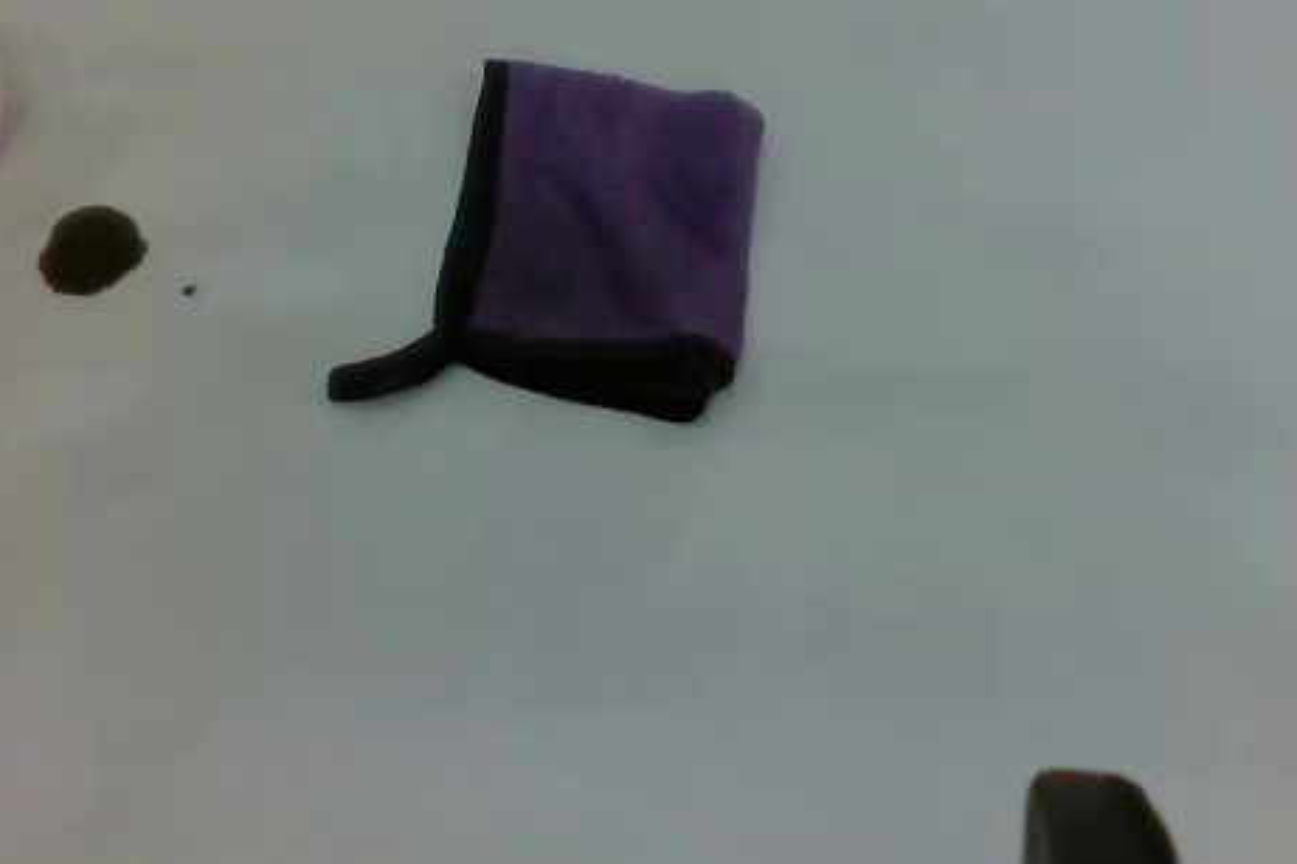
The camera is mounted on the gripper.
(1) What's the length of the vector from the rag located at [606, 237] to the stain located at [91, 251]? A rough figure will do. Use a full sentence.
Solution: The 3D distance between the rag and the stain comes to 7 in.
